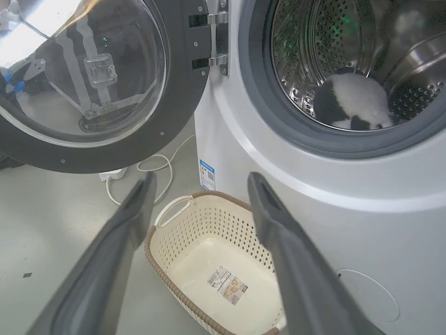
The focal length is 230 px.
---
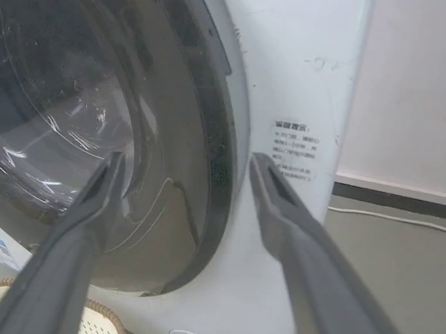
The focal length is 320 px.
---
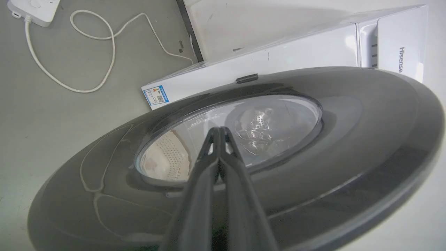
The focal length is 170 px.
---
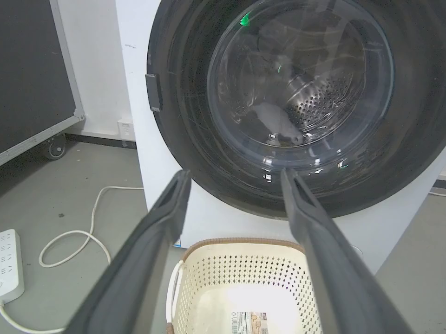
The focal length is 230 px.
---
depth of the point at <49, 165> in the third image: 44.2cm
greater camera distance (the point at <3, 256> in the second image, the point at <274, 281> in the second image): The point at <3, 256> in the second image
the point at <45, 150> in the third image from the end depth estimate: 40.5cm
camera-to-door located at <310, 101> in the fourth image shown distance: 41.0cm
